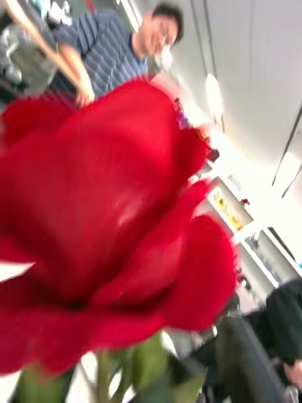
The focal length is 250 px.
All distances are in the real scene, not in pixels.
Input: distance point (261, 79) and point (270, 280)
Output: Roughly 3.3 m in a straight line.
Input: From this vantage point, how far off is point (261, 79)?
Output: Close to 3.2 m.
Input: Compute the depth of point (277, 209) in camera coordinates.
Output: It's 4.8 m away.
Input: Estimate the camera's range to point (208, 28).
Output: Around 3.6 m.
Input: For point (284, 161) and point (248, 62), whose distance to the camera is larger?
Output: Point (284, 161) is further away.
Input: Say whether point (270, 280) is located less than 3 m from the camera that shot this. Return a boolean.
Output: False
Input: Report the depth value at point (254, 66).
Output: 3.2 m or so.
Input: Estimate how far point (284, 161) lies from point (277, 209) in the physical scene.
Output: Best guess: 1.3 m.
